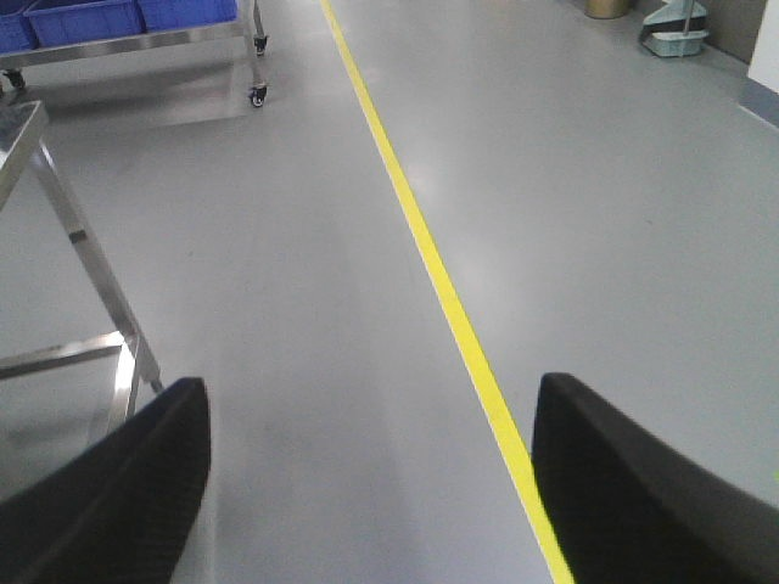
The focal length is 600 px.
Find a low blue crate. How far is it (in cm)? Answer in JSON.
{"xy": [61, 21], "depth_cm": 259.9}
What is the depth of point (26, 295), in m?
1.891
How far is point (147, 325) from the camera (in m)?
1.726
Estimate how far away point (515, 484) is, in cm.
123.2
